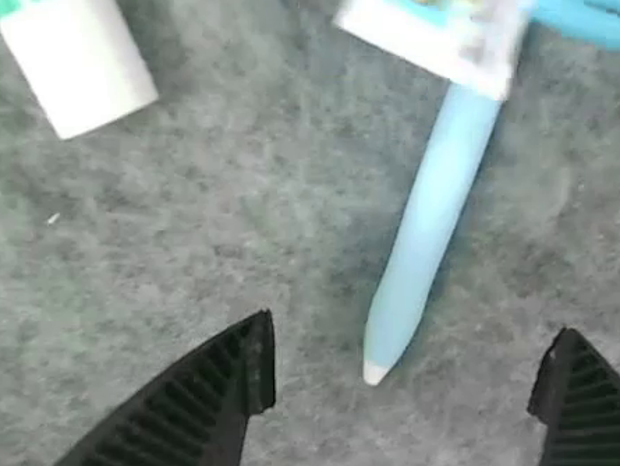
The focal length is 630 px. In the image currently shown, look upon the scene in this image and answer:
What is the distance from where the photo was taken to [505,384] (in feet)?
0.49

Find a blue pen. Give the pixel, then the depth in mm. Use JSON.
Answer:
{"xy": [435, 235], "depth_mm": 133}

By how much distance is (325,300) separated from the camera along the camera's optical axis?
14.1cm

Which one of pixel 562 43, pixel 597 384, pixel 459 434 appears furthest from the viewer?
pixel 459 434

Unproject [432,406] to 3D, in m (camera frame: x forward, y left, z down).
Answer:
(0.150, -0.029, 0.042)

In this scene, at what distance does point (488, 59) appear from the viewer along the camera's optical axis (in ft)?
0.38

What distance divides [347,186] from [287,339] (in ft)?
0.12

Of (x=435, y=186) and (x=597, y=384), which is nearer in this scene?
(x=597, y=384)

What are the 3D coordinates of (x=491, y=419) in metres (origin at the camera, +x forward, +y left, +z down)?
(0.151, -0.044, 0.045)

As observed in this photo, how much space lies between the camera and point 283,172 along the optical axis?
132mm

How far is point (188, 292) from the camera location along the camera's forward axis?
139 millimetres

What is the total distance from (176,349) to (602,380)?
0.290 ft

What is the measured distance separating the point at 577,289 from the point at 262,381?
0.248ft

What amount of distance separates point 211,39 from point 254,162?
1.00 inches

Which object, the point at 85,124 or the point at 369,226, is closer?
the point at 85,124

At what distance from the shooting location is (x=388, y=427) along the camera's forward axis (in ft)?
0.50

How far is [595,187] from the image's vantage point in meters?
0.14

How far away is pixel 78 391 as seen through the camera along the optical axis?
5.72 inches
